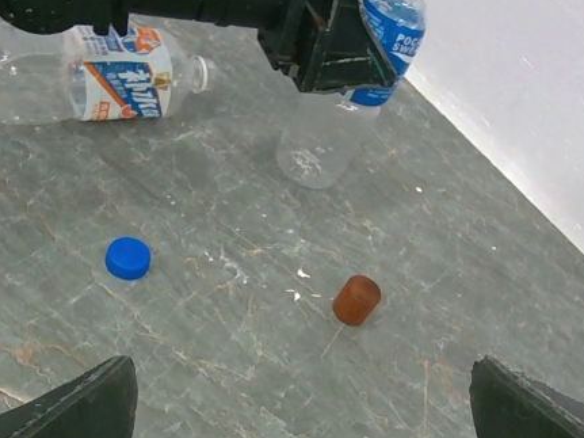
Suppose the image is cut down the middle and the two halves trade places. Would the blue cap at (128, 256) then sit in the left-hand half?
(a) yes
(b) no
b
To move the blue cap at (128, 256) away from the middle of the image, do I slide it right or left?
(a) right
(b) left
b
